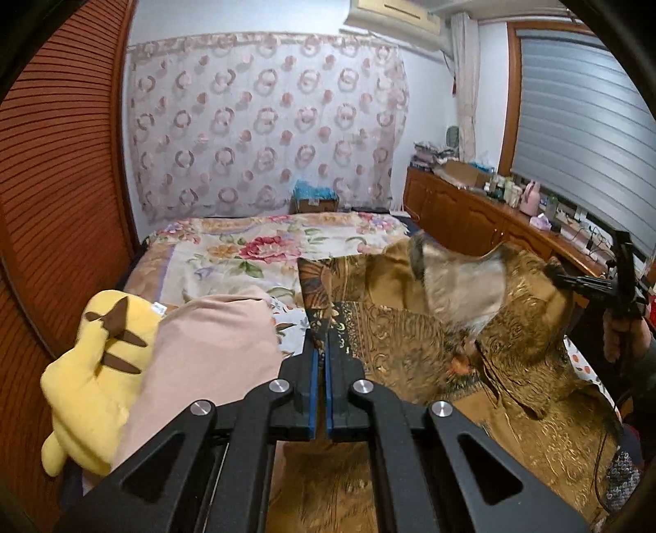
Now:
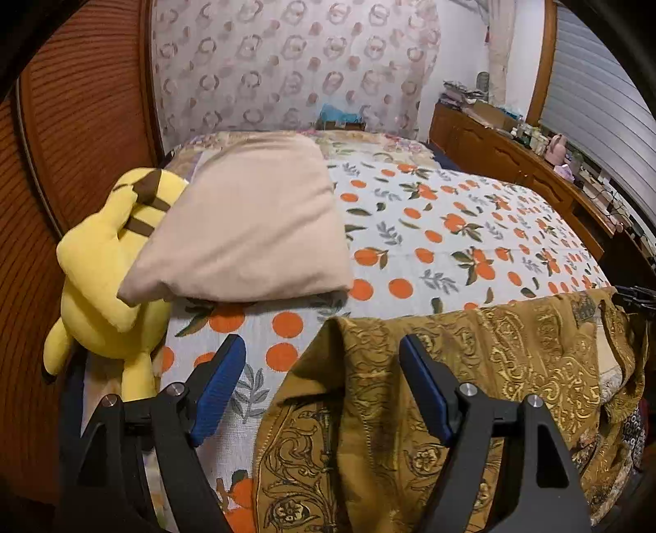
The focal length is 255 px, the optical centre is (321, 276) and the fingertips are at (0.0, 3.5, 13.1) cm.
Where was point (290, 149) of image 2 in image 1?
[240, 330]
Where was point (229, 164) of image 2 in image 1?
[183, 351]
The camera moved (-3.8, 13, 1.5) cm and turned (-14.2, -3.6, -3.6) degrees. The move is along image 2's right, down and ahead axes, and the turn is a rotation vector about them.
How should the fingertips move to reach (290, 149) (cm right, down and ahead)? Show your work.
In image 1: (240, 330)
Lens distortion: too large to triangulate
Estimated depth ≈ 26.4 cm
Right of the camera ≈ -3.6 cm
Down from the camera ≈ -14.5 cm
Offset = (right, down, depth) - fingertips = (-3.6, -14.5, 26.4) - (0.0, 3.5, 13.1) = (-3.6, -18.0, 13.3) cm
Would the fingertips close on that exact spot? no
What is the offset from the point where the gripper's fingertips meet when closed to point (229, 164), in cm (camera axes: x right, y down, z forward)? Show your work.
In image 1: (183, 351)
Lens distortion: too large to triangulate
Estimated depth ≈ 24.4 cm
Right of the camera ≈ -10.0 cm
Down from the camera ≈ -12.1 cm
Offset = (right, down, depth) - fingertips = (-10.0, -12.1, 24.4) - (0.0, 3.5, 13.1) = (-10.0, -15.6, 11.3) cm
Would the fingertips close on that exact spot? no
